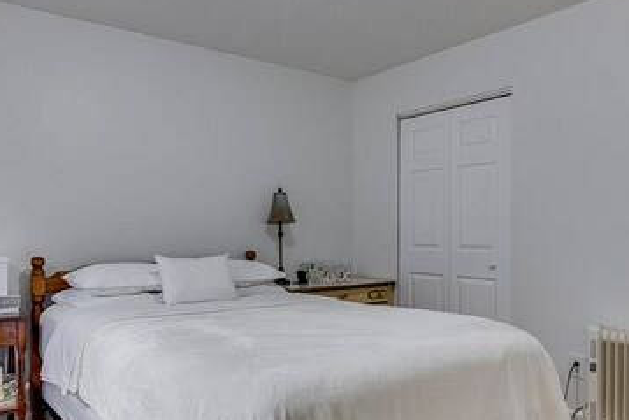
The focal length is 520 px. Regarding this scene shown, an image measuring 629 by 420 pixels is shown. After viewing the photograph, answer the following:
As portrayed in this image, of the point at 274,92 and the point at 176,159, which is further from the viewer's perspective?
the point at 274,92

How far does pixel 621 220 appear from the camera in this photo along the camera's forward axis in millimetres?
3363

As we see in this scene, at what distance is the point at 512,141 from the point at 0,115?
3.30 metres

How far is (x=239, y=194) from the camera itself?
13.1ft

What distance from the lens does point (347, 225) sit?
4829mm

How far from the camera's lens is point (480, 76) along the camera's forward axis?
4.03 m

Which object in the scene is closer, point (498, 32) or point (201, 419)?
point (201, 419)

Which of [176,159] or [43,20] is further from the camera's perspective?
[176,159]

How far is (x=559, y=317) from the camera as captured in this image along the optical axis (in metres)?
3.59

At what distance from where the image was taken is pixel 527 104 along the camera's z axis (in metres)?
3.79

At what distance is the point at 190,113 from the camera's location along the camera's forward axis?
12.2ft

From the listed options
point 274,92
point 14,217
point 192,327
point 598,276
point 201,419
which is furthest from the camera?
point 274,92

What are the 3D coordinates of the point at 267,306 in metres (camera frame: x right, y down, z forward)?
(-0.27, 0.54, 2.88)

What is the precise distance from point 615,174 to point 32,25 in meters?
3.53

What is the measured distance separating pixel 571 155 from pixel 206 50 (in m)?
2.50

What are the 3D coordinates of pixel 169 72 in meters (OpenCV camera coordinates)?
(-1.03, -0.96, 3.61)

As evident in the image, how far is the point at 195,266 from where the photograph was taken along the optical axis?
307cm

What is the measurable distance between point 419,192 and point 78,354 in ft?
10.0

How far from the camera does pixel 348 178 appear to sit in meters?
4.86

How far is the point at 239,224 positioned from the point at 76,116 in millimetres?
1440

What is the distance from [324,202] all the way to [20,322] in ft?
9.05

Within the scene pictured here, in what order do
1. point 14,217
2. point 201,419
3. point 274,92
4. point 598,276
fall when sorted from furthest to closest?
point 274,92
point 598,276
point 14,217
point 201,419

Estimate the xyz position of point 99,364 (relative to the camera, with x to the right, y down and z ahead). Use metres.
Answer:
(-0.89, 0.64, 2.01)
